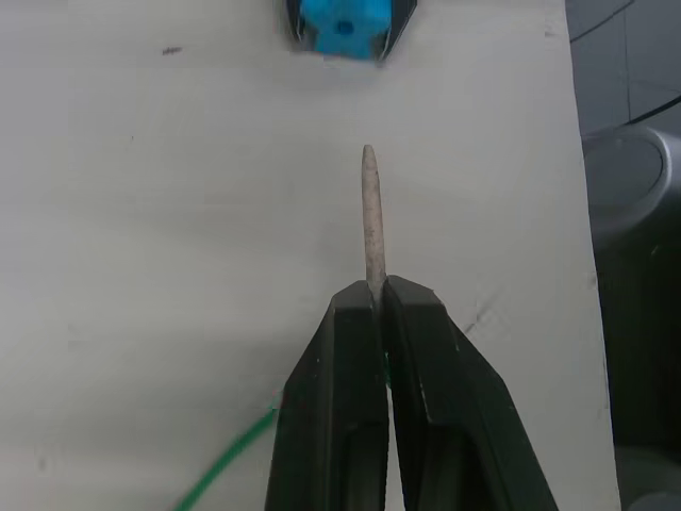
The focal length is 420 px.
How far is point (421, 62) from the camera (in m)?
0.170
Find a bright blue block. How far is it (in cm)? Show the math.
Pixel: (348, 26)
Edges: (316, 29), (388, 29)
Size in the image = 388 - 316 = 72 px
Actual size ≈ 2.7 cm
Depth = focal length · actual size / size in the image = 420 · 2.7 / 72 = 15.8 cm
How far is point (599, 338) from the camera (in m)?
0.138
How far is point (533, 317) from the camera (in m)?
0.138
